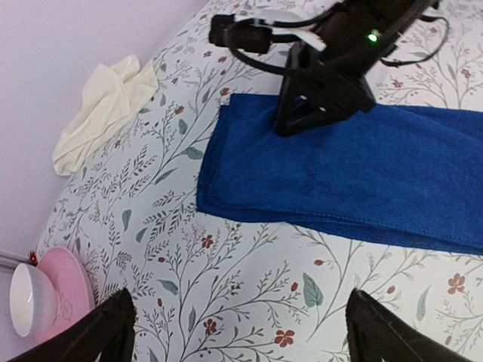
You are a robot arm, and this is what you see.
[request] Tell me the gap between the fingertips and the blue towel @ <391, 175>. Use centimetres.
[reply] It measures 19.4 centimetres.
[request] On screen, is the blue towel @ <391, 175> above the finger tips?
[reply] Yes.
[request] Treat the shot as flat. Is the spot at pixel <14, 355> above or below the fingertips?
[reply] In the shot, the spot at pixel <14, 355> is below the fingertips.
